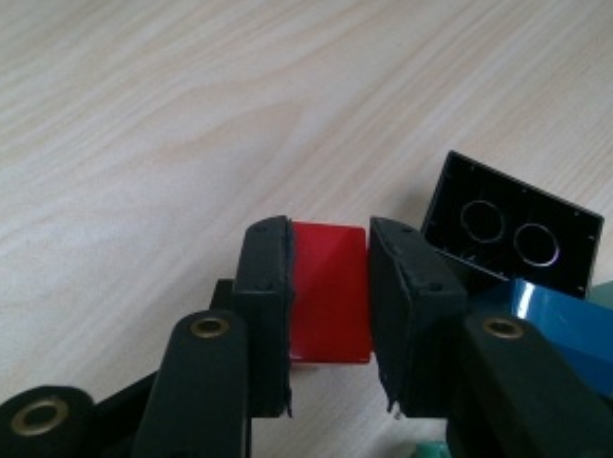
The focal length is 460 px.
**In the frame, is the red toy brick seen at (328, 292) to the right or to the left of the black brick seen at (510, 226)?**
left

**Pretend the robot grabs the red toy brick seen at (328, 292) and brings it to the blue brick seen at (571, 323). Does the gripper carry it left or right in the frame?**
right

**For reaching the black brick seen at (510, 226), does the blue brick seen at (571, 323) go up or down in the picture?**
up

